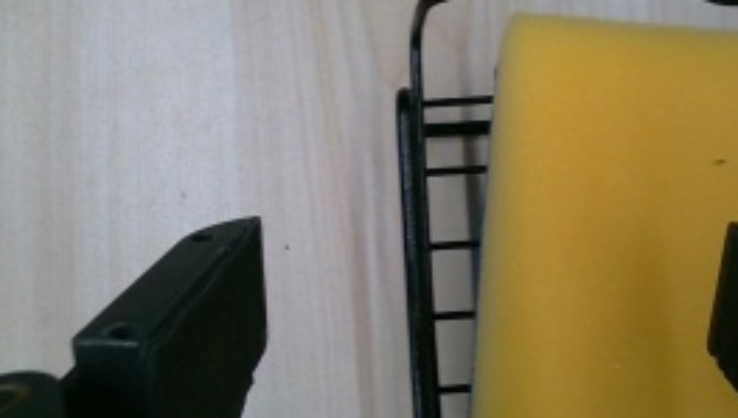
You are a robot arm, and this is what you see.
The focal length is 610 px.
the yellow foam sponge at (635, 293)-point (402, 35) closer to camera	the yellow foam sponge at (635, 293)
